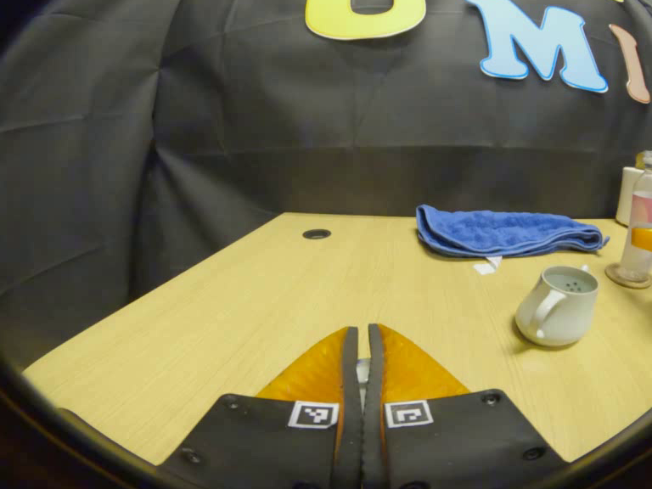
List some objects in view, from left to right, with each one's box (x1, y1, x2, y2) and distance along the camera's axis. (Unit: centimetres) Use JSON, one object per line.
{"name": "blue towel", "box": [416, 205, 609, 257], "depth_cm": 44.5}
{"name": "white ceramic mug", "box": [515, 265, 599, 346], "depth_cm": 17.2}

